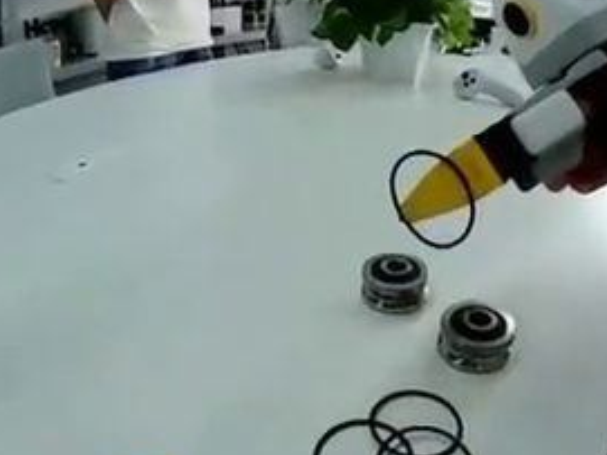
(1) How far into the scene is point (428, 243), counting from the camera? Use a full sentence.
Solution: Point (428, 243) lies at roughly 346 millimeters from the camera.
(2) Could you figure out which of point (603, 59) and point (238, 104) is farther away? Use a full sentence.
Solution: For point (603, 59) versus point (238, 104), the deeper object is point (238, 104).
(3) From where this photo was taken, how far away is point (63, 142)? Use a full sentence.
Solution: In camera coordinates, point (63, 142) has a depth of 648 millimeters.
